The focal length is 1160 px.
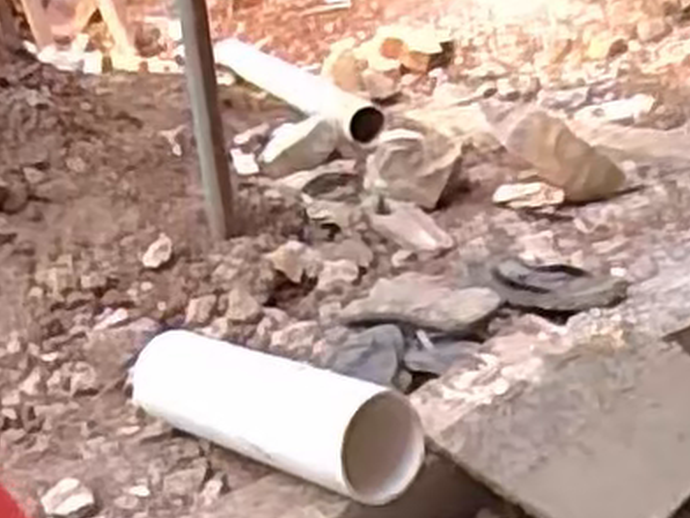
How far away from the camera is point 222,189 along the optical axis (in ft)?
6.155

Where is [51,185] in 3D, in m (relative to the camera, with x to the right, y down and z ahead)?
(-0.476, -0.118, 1.869)

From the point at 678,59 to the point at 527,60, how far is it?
0.361 m

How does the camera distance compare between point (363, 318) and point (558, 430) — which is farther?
point (363, 318)

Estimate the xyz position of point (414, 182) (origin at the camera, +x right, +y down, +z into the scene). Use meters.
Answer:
(0.119, -0.131, 1.980)

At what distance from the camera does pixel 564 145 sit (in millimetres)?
1970

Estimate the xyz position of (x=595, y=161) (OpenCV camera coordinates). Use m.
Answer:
(0.457, -0.178, 2.107)

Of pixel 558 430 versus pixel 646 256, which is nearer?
pixel 558 430

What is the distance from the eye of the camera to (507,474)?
1.200 metres

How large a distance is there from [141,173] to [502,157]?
0.797 metres

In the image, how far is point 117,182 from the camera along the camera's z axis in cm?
190.5

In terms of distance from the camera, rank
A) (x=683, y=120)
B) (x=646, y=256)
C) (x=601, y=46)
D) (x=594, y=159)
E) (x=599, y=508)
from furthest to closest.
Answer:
(x=601, y=46)
(x=683, y=120)
(x=594, y=159)
(x=646, y=256)
(x=599, y=508)

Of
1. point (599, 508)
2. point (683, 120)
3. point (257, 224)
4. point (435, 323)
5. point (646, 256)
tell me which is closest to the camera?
point (599, 508)

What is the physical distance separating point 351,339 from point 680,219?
2.105ft

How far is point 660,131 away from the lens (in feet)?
7.746

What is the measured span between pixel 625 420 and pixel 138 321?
0.690 meters

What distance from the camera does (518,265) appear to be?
5.463ft

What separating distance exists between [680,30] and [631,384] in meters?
1.694

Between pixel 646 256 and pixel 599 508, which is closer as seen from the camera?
pixel 599 508

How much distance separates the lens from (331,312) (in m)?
1.640

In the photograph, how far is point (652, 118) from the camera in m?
2.440

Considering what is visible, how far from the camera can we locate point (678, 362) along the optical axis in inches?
54.63

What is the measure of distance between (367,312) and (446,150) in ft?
1.609
